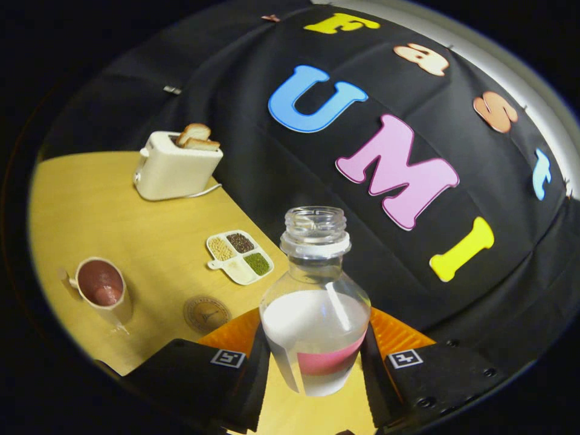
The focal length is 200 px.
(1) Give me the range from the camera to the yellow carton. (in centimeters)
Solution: not visible
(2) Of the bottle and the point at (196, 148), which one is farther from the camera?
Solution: point at (196, 148)
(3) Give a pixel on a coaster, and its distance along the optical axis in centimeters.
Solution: (206, 313), 28.7 centimeters
